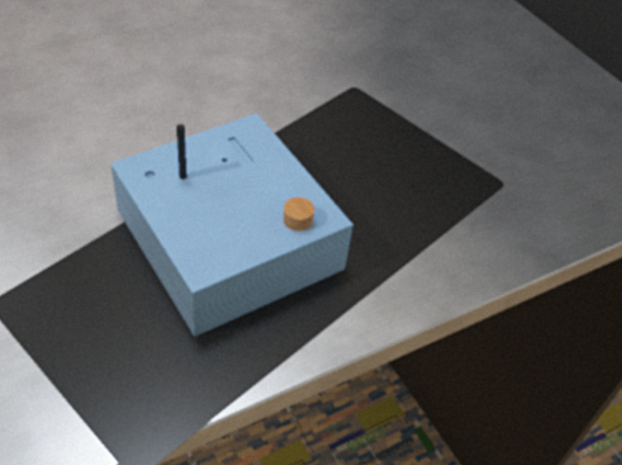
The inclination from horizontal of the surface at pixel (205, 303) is 90°.
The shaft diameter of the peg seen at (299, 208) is 1 inch.
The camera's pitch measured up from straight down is 42°.
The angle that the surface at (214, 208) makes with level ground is 0°.
